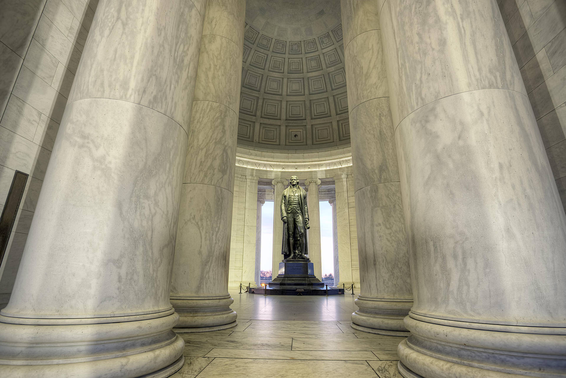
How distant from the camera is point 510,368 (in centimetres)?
397

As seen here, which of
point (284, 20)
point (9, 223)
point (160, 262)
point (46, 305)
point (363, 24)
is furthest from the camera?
point (284, 20)

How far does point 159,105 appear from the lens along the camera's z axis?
5.87 meters

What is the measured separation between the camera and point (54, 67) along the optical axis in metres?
8.51

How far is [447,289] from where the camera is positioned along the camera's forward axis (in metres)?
4.72

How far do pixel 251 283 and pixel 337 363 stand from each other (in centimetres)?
3688

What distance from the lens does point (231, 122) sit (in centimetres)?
1266

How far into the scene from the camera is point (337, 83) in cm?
4831

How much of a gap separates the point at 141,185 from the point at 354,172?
8.88m

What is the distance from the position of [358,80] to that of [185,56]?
321 inches

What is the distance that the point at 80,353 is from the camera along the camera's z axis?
4266mm

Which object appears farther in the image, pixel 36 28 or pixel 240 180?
pixel 240 180

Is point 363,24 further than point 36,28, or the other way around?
point 363,24

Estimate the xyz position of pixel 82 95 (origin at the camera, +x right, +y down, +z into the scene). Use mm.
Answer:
(-3742, -1748, 5520)

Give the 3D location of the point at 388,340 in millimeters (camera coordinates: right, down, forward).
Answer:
(2969, 4253, 8266)

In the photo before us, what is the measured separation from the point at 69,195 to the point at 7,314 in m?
1.93

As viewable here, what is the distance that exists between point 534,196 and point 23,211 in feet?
36.0

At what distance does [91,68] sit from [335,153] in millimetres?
42211

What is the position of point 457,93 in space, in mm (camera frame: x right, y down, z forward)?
(3080, -1692, 5211)

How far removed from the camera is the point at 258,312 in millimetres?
14383

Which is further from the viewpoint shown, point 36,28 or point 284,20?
point 284,20

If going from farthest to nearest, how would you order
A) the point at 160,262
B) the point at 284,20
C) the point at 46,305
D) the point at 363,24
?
the point at 284,20, the point at 363,24, the point at 160,262, the point at 46,305

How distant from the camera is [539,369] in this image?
3.87 m
